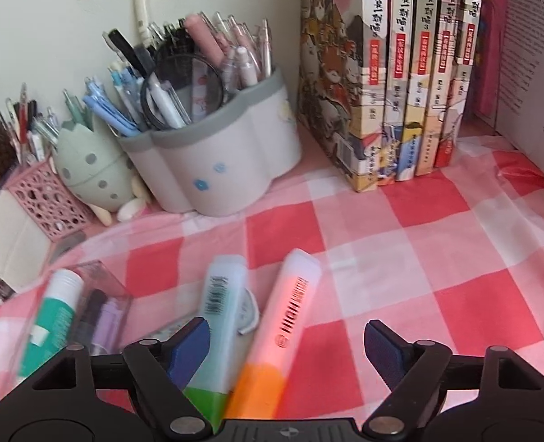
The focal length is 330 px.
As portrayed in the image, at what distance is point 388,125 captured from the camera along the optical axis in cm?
22.5

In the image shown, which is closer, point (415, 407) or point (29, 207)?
point (415, 407)

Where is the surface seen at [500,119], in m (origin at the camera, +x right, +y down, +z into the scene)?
(0.215, -0.102, 0.256)

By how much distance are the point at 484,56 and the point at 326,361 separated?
0.297 meters

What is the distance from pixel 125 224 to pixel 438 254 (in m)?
0.268

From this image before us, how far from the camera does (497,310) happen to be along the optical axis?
158mm

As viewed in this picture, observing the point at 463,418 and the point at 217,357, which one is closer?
the point at 463,418

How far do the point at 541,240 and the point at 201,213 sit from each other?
0.880 ft

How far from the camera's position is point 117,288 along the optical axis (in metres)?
0.240

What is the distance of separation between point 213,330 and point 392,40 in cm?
20.7

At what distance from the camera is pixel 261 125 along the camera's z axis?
0.257 m

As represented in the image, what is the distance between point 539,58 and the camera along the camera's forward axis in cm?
18.9

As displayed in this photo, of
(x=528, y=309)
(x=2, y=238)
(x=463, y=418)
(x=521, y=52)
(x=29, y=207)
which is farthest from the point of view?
(x=29, y=207)

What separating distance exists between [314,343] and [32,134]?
32.6cm

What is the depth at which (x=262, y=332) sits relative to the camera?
0.583ft

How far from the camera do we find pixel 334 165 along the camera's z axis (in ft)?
0.967

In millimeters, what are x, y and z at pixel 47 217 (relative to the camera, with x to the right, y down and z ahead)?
(-266, -9, 334)

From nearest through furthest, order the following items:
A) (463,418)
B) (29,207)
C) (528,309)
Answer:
(463,418) < (528,309) < (29,207)

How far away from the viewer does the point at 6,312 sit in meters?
0.255

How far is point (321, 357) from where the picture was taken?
0.175m

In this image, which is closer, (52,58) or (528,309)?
(528,309)

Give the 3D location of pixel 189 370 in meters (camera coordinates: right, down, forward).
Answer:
(-0.029, 0.051, 0.106)
